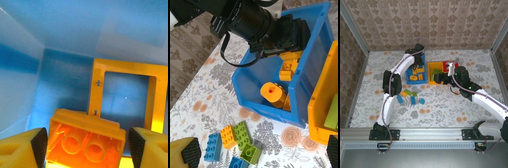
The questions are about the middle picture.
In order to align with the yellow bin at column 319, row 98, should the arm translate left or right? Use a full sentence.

To grasp the yellow bin at column 319, row 98, the jaws have to slide right.

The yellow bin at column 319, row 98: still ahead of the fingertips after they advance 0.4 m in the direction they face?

No

